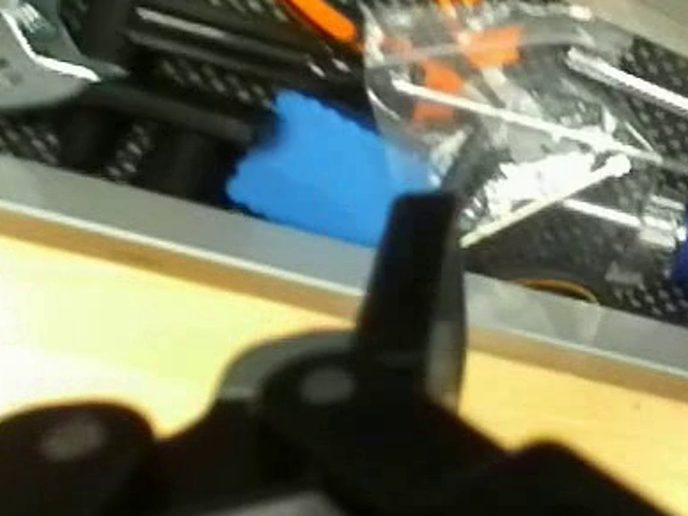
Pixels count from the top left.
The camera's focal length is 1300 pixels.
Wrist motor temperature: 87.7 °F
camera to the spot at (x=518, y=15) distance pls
49.2cm
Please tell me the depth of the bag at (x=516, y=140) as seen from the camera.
50.1cm
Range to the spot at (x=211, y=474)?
11.0cm
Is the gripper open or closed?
The gripper looks closed, with its black fingers together.
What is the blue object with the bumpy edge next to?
It is next to a clear plastic bag.
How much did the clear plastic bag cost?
Can't tell from the photo.
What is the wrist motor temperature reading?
87.7 °F
